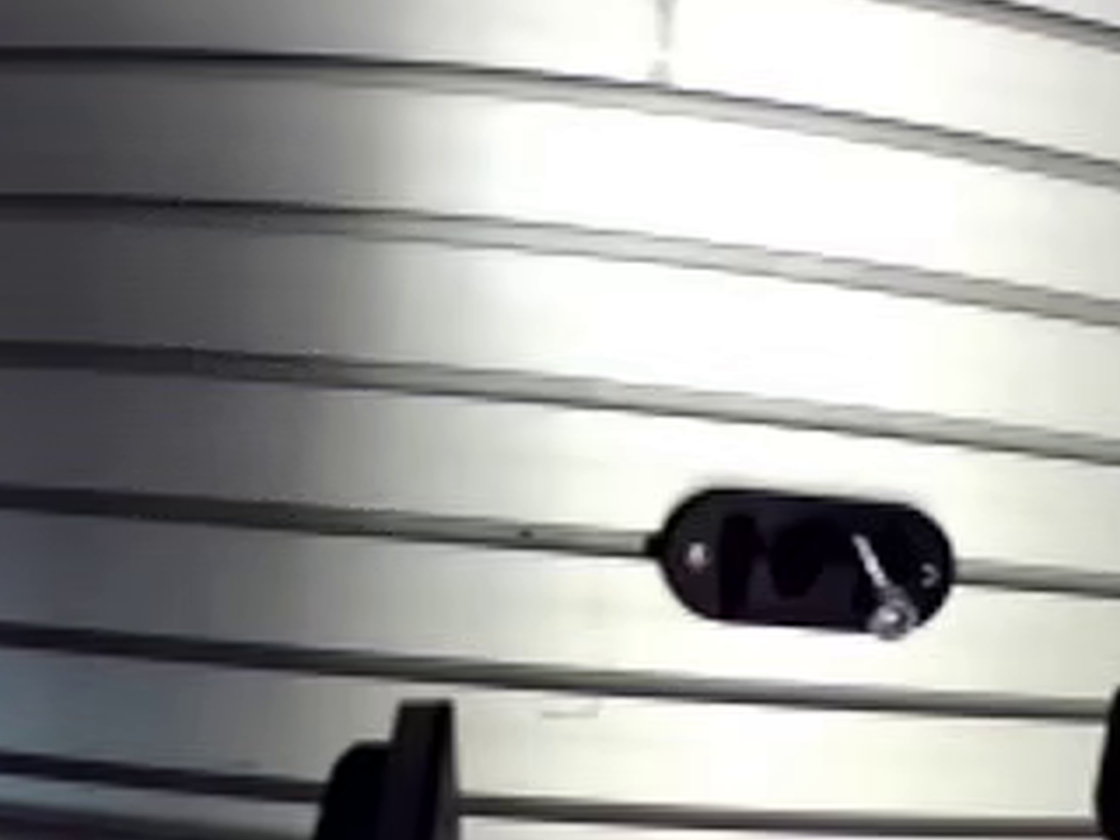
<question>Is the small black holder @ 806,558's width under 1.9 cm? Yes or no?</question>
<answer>No.</answer>
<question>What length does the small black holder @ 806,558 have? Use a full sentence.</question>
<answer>Tip to tip, the small black holder @ 806,558 measures about 10.7 cm.</answer>
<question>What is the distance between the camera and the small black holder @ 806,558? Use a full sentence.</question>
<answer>Judging by eye, the small black holder @ 806,558 is 44.6 cm from the camera.</answer>
